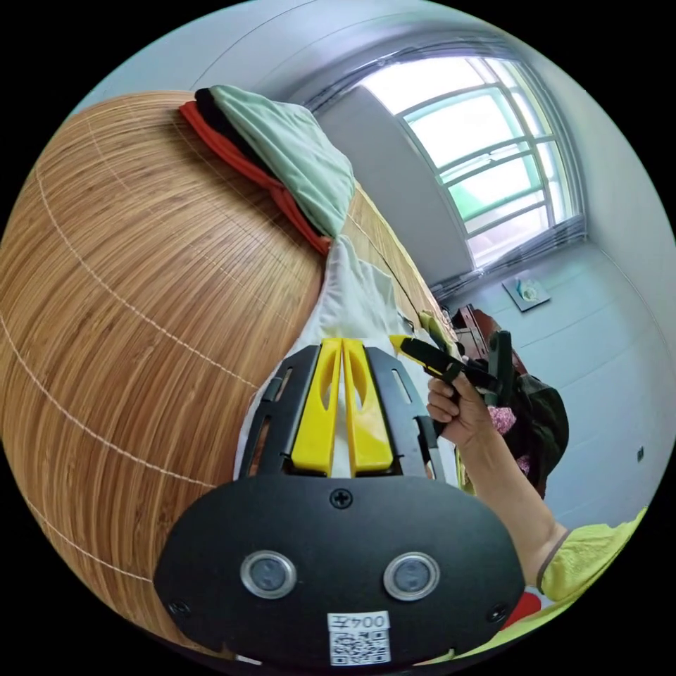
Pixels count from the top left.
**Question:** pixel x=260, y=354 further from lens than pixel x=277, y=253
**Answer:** Nope

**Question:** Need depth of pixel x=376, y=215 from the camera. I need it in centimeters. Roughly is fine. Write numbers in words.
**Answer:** One hundred one centimetres

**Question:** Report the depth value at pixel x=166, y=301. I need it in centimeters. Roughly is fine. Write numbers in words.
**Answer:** Ten centimetres

